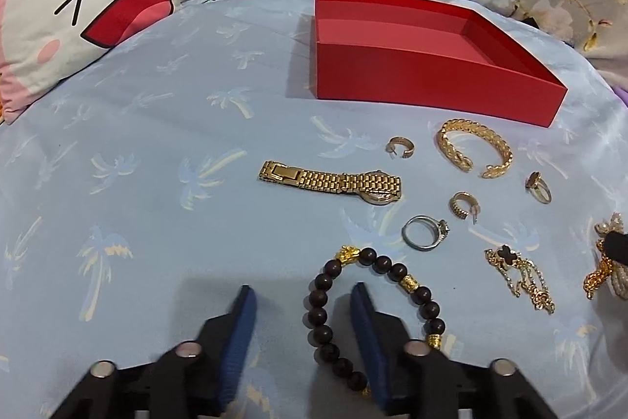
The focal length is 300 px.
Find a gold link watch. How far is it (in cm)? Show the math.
Pixel: (330, 182)
Opposite edges: (264, 163), (401, 193)
Apparent span = √((401 - 264)² + (193 - 163)²) = 140 px
Physical span ≈ 8.0 cm
Depth = focal length · physical span / apparent span = 300 · 8.0 / 140 = 17.1 cm
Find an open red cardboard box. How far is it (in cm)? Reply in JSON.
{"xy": [423, 63], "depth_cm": 19.1}
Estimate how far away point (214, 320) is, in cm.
9.4
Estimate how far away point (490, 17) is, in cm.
36.4
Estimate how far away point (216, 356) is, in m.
0.078
